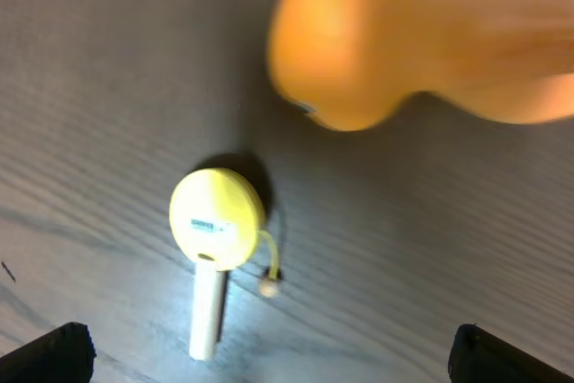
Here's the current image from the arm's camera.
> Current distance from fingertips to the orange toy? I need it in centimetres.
~11.4 cm
